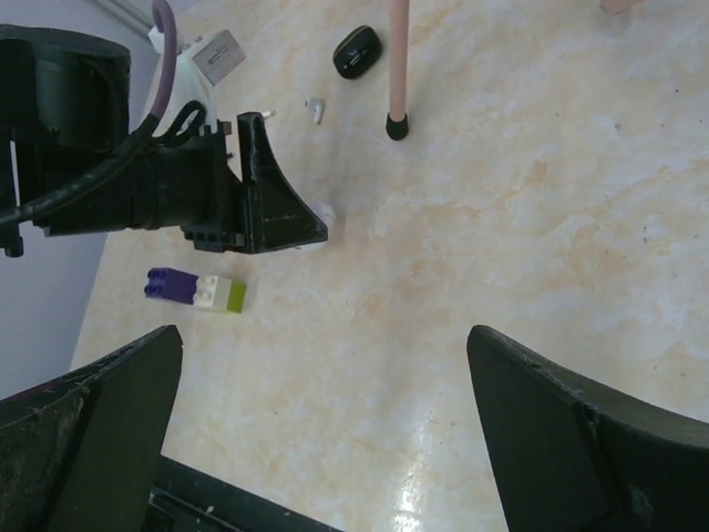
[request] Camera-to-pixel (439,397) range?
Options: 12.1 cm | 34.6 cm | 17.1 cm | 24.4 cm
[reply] 34.6 cm
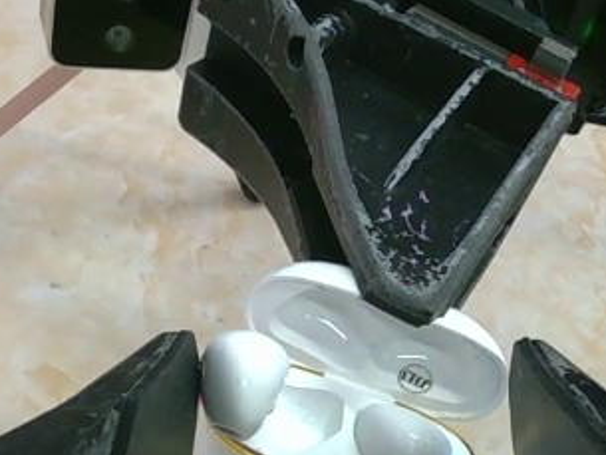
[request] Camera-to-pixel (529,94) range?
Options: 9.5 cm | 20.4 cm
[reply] 20.4 cm
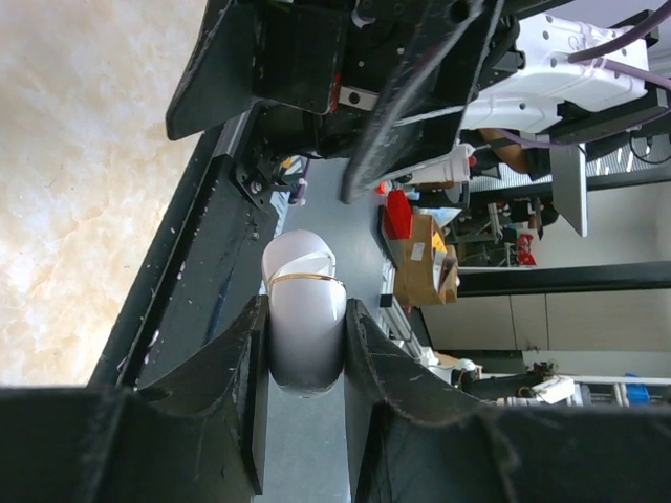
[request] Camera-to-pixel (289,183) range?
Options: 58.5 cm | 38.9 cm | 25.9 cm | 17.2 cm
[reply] 58.5 cm
